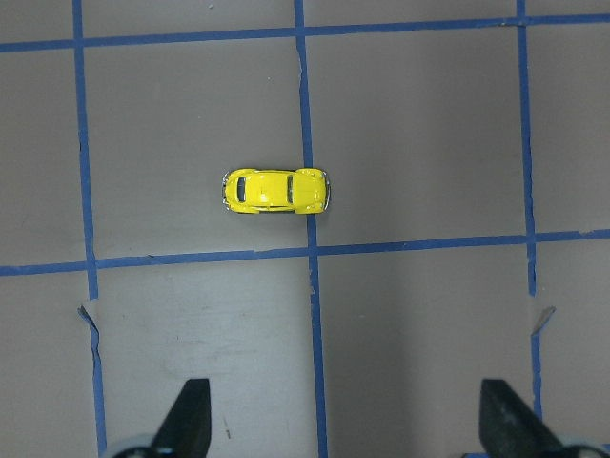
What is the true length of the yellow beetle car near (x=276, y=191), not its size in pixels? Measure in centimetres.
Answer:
11.1 centimetres.
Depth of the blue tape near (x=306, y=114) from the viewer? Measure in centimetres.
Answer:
47.9 centimetres.
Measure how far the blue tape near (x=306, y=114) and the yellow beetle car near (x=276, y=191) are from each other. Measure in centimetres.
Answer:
9.6 centimetres.
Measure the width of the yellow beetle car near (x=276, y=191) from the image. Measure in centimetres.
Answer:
4.2 centimetres.
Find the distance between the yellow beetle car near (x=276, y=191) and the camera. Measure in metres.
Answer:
0.448 metres.
